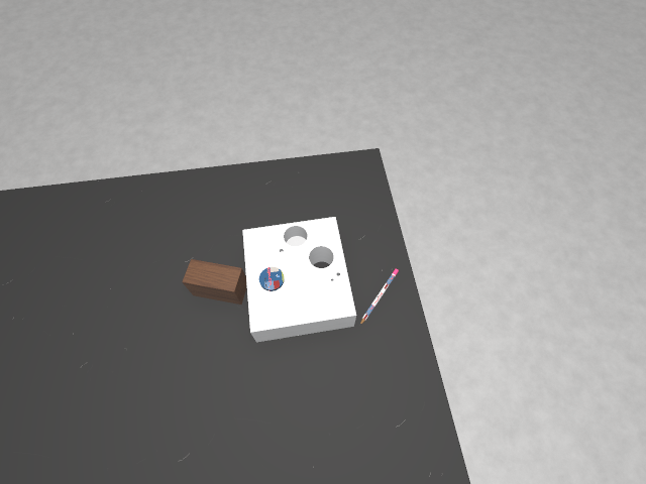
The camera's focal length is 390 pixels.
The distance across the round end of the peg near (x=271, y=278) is 0.046 m.
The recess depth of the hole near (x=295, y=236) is 0.041 m.
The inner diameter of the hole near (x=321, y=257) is 0.047 m.
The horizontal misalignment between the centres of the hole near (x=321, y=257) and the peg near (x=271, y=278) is 0.103 m.
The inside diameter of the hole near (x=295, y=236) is 0.046 m.
